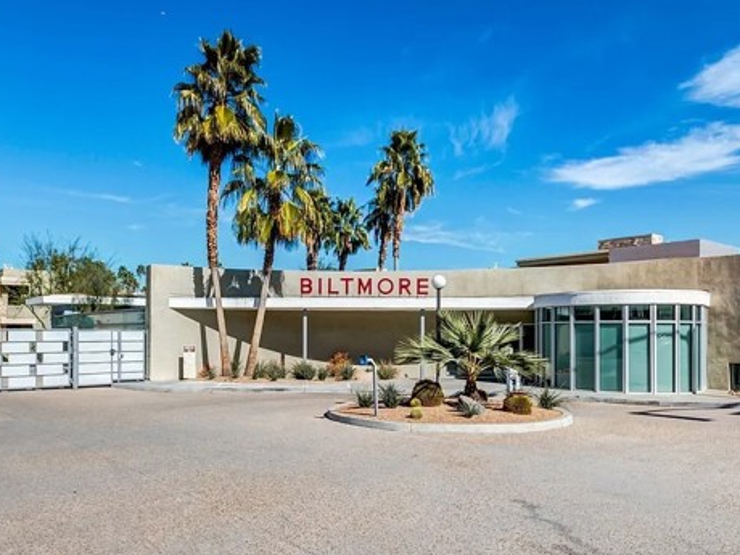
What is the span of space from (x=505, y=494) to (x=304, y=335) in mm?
19383

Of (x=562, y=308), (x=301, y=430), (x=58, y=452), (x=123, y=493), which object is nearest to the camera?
(x=123, y=493)

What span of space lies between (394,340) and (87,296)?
17736 mm

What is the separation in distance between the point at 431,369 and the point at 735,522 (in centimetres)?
2214

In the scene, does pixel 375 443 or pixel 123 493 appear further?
pixel 375 443

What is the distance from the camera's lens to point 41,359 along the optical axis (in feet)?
79.1

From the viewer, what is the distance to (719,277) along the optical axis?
2397 centimetres

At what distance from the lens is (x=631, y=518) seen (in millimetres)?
7335

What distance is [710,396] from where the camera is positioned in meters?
21.8

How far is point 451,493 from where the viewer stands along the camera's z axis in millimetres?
8361

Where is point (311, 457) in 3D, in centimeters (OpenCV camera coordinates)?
(-87, 266, 1053)

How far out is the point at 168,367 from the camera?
26357 mm

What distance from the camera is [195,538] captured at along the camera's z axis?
6.36 metres

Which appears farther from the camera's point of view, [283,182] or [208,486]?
[283,182]

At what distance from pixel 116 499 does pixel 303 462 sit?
9.83 feet

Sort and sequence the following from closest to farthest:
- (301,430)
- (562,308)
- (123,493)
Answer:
(123,493) < (301,430) < (562,308)

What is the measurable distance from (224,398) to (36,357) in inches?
311

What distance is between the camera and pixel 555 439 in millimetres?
12762

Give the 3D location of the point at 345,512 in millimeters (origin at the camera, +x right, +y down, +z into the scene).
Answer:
(-260, 2417, 7367)

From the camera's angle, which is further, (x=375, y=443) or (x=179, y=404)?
(x=179, y=404)

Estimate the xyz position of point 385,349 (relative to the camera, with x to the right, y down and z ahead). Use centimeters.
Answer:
(61, 297, 2941)

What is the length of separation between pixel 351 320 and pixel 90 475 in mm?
20636

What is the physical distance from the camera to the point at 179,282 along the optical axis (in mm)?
26669
